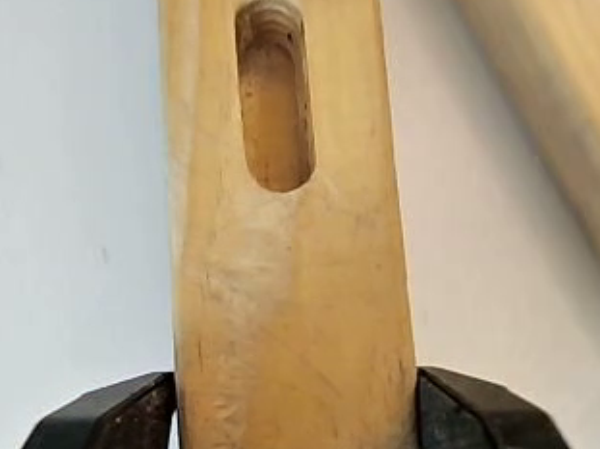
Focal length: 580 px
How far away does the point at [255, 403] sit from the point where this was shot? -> 8.8 cm
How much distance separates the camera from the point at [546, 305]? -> 12.8 cm
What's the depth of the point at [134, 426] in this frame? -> 7.4 cm
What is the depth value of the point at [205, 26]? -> 11.2 cm
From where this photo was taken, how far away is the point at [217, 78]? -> 10.8 cm
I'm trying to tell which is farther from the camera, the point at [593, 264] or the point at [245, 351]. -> the point at [593, 264]
